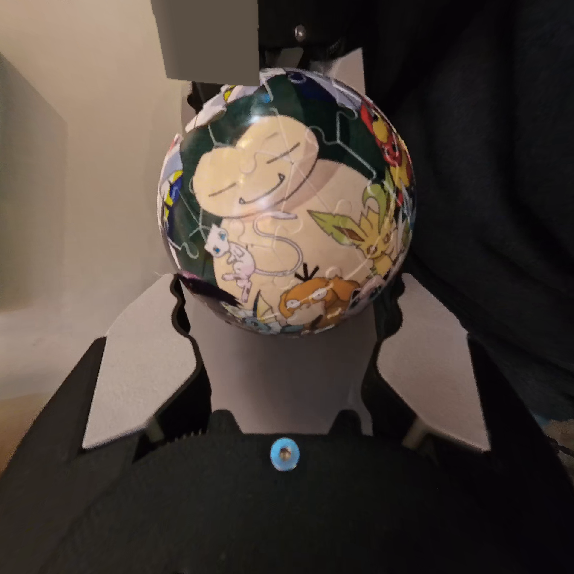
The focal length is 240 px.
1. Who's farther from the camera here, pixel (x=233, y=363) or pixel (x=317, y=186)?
It would be pixel (x=233, y=363).
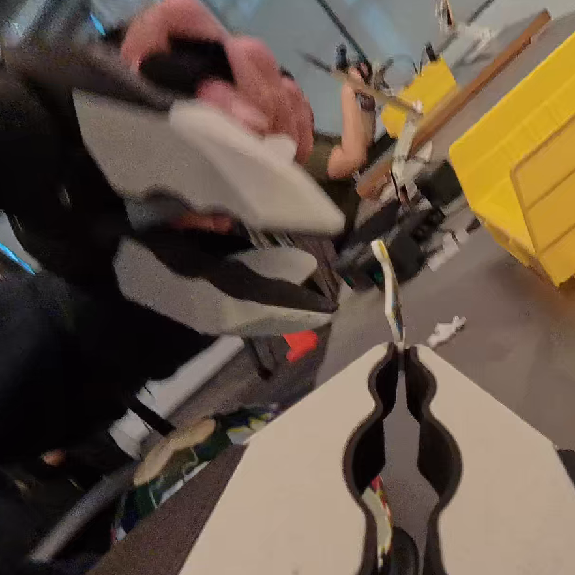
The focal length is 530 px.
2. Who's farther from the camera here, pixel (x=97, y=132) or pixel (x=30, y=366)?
It would be pixel (x=30, y=366).
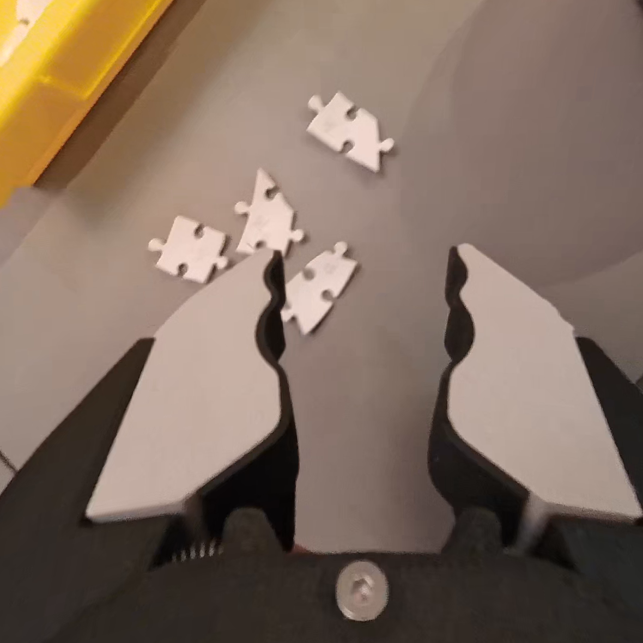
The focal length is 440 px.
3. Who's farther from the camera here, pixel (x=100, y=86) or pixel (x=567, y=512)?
It would be pixel (x=100, y=86).
